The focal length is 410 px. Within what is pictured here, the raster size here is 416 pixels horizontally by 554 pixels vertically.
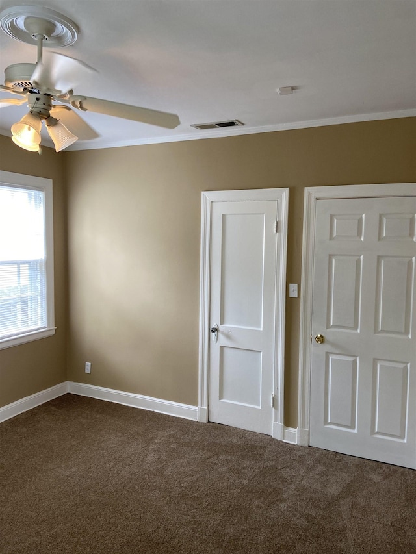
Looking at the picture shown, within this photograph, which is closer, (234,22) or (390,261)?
(234,22)

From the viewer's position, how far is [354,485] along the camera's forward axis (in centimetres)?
282

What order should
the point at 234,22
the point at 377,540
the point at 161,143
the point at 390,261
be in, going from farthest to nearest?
1. the point at 161,143
2. the point at 390,261
3. the point at 377,540
4. the point at 234,22

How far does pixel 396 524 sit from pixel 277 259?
1.93 meters

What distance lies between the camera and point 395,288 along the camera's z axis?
2994 mm

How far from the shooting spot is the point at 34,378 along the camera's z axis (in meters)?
4.05

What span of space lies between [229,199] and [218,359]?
4.64ft

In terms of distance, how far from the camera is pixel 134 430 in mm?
3580

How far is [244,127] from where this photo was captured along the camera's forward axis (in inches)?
132

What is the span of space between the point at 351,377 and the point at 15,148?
138 inches

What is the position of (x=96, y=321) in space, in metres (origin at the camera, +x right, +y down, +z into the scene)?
(-1.15, 0.46, 4.25)

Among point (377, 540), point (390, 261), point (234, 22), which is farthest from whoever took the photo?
point (390, 261)

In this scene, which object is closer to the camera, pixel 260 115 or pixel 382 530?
pixel 382 530

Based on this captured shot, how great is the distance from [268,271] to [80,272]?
204 centimetres

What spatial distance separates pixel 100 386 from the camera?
4289mm

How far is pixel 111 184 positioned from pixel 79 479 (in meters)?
2.60

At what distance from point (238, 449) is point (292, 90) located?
8.65ft

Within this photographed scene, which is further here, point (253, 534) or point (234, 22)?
point (253, 534)

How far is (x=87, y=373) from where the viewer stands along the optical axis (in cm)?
435

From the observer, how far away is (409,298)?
117 inches

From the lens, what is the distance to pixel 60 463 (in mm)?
3047

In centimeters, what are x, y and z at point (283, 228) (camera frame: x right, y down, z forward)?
(61, -39, 331)

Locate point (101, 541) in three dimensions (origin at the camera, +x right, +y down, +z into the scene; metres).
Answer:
(-0.59, 1.46, 2.27)
